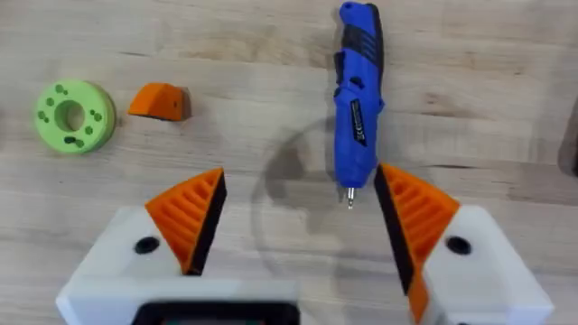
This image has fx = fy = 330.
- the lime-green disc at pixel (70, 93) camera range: 0.39 m
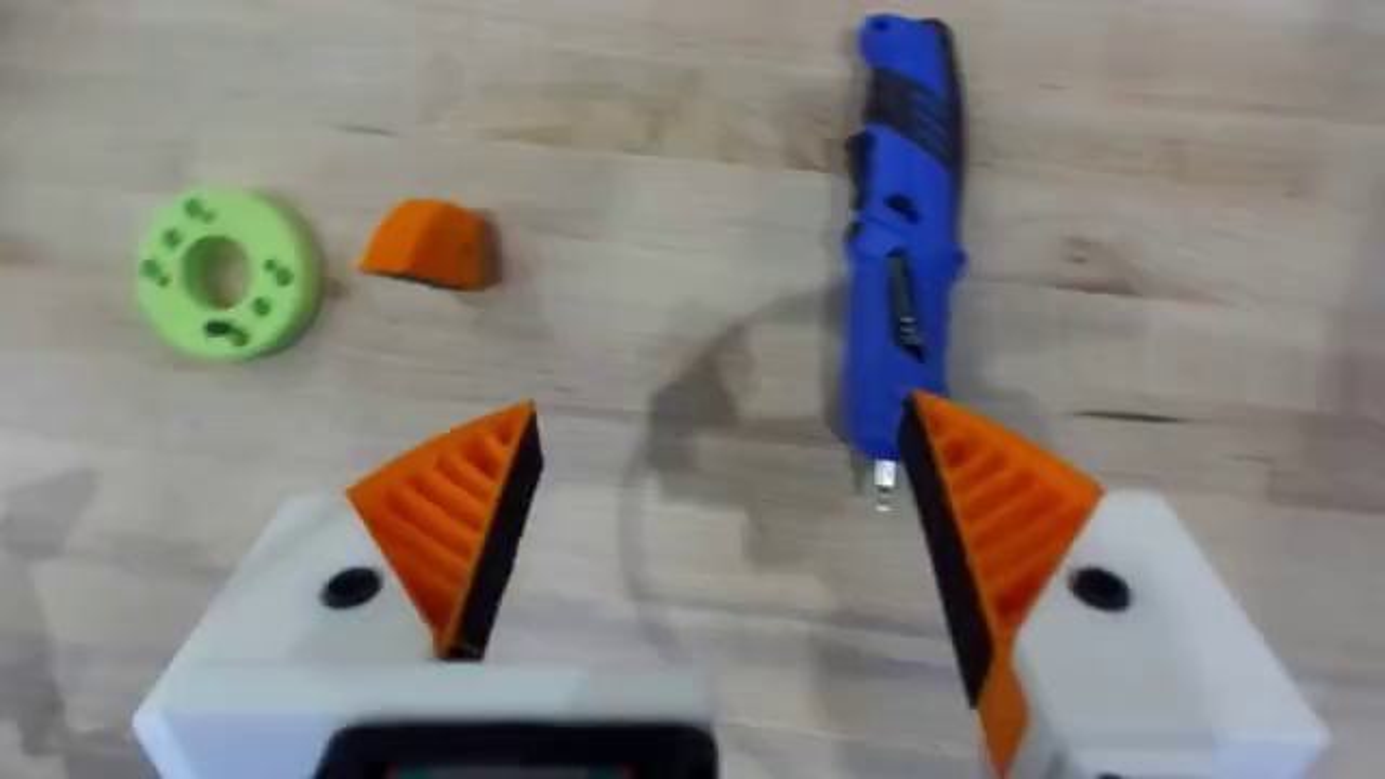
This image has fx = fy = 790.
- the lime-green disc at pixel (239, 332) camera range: 0.40 m
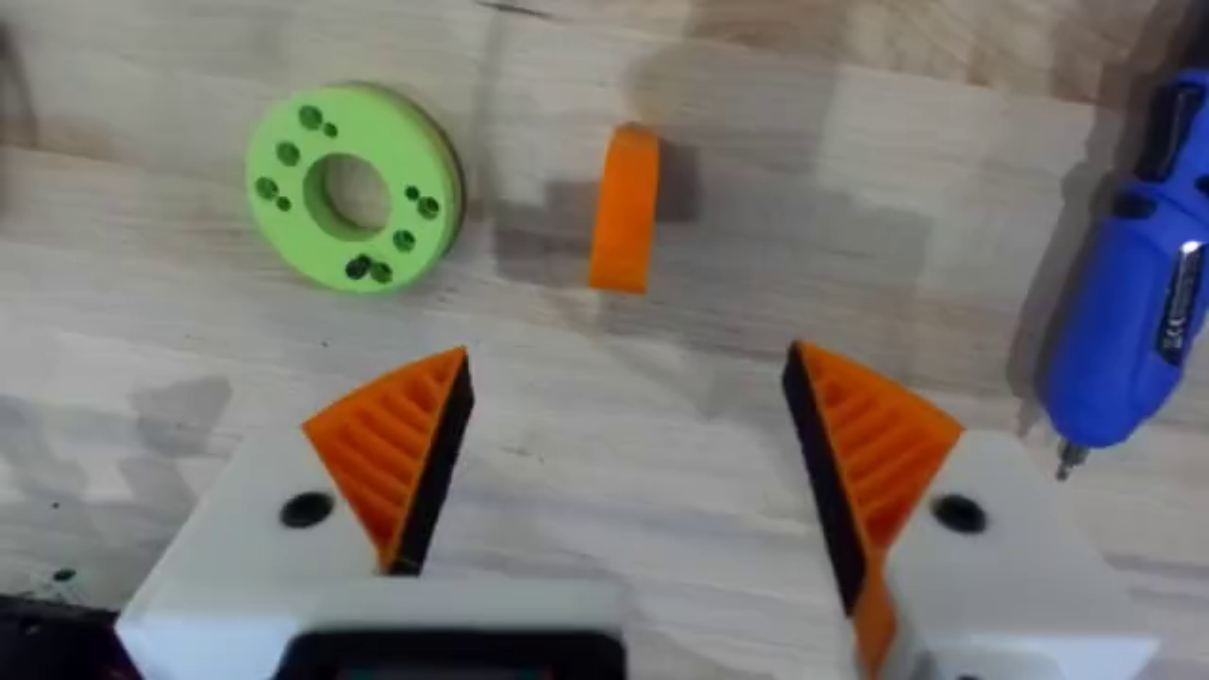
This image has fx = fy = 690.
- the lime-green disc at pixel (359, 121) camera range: 0.28 m
